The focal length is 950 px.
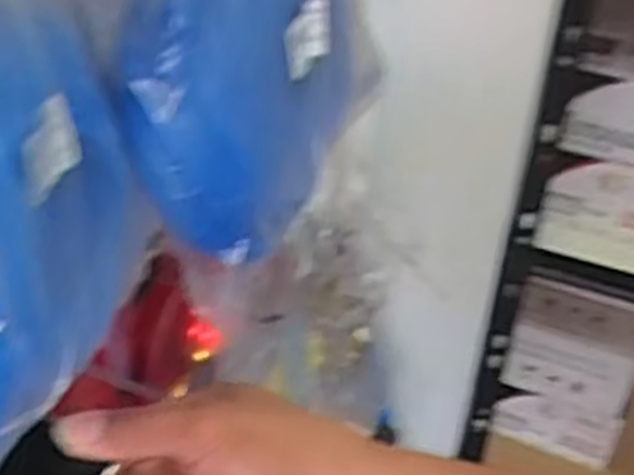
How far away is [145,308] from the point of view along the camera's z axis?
0.59 metres

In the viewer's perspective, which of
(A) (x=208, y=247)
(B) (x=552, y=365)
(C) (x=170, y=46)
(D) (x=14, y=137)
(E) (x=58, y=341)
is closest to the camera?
(D) (x=14, y=137)

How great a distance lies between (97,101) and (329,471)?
0.18 metres

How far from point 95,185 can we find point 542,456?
3.355ft

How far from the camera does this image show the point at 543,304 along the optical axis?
1220 mm

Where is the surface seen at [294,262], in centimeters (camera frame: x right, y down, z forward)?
(-1.5, 1.7, 64.6)

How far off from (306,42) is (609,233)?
69.4 centimetres

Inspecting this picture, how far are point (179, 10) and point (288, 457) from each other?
195 mm

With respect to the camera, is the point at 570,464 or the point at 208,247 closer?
the point at 208,247

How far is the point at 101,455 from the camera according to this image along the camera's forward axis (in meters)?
0.41

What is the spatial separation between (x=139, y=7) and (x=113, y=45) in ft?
0.07

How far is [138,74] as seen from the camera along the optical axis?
0.40 m

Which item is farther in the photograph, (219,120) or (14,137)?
(219,120)

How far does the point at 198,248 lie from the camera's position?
0.46m

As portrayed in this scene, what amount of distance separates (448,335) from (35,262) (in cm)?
79.6

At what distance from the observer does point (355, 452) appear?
39.9cm

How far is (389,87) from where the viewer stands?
3.909 feet

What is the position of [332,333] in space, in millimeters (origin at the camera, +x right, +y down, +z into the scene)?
(11, 69, 688)

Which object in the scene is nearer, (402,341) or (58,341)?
(58,341)

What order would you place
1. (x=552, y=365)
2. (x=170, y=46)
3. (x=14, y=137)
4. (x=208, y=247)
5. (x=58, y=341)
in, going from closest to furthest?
(x=14, y=137) < (x=58, y=341) < (x=170, y=46) < (x=208, y=247) < (x=552, y=365)

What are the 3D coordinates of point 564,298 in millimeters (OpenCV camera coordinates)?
(305, 75, 1210)

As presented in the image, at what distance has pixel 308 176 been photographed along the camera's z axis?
1.708 feet

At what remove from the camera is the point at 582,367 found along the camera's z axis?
119.2 centimetres
